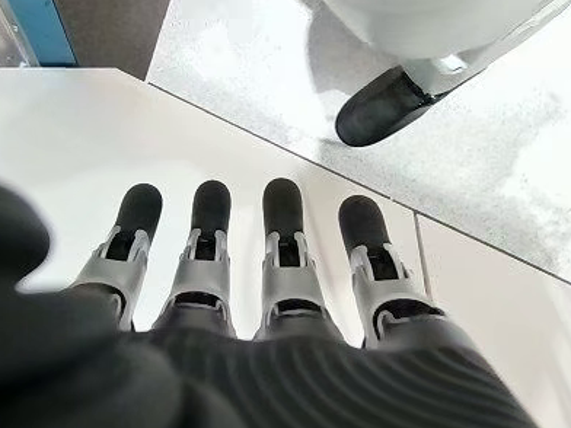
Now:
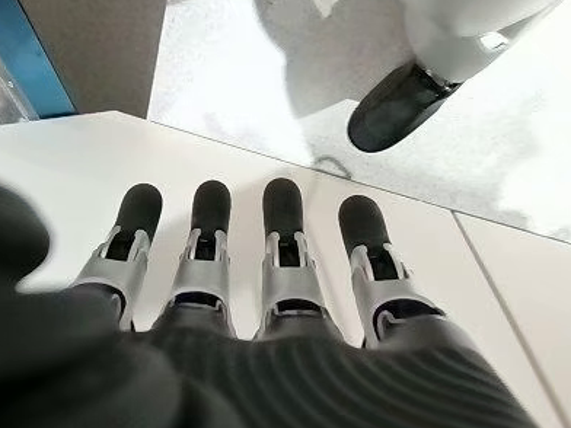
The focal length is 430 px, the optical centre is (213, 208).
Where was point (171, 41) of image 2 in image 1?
[179, 6]
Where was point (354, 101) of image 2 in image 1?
[346, 94]
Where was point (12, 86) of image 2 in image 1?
[16, 30]
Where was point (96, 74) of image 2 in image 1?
[102, 28]
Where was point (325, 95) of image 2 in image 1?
[320, 83]
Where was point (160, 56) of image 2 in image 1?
[167, 19]
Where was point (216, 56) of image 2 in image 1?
[221, 28]
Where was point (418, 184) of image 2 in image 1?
[392, 183]
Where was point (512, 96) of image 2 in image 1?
[492, 113]
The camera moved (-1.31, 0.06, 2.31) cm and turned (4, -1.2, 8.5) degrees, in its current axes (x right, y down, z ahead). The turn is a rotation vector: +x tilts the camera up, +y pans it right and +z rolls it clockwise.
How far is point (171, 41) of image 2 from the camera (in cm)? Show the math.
In image 1: (179, 6)
Lens distortion: small
With the camera's turn undone = (179, 6) rotated by (-4, 1.2, -8.5) degrees = (162, 48)
Shift in x = 162 - 171 = -9 px, too small to triangulate
Depth: about 55.9 cm
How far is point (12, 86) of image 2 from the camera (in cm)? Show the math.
In image 1: (16, 30)
Lens distortion: small
With the camera's turn undone = (16, 30) rotated by (-4, 1.2, -8.5) degrees = (10, 95)
Shift in y = 95 - 86 = 9 px, too small to triangulate
Depth: about 37.7 cm
